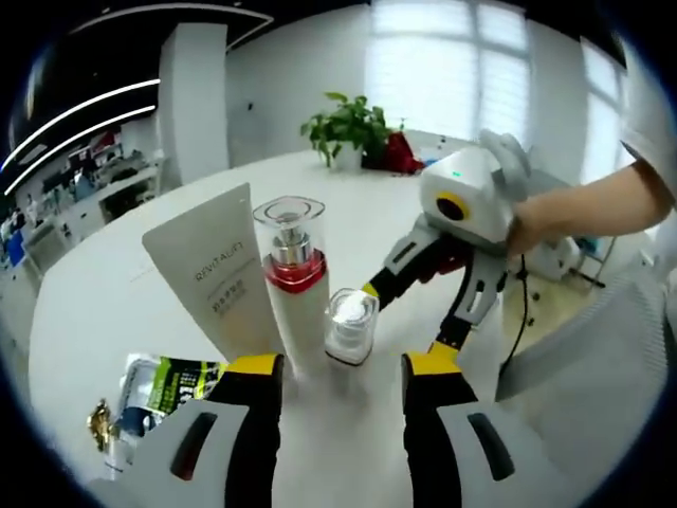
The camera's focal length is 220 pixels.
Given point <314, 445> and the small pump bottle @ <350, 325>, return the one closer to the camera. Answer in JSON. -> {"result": "small pump bottle @ <350, 325>"}
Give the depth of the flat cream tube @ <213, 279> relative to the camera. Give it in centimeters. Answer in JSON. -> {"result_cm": 9.1}
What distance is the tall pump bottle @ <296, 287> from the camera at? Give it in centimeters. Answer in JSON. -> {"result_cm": 13.8}
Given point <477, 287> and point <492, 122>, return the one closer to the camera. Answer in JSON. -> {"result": "point <477, 287>"}
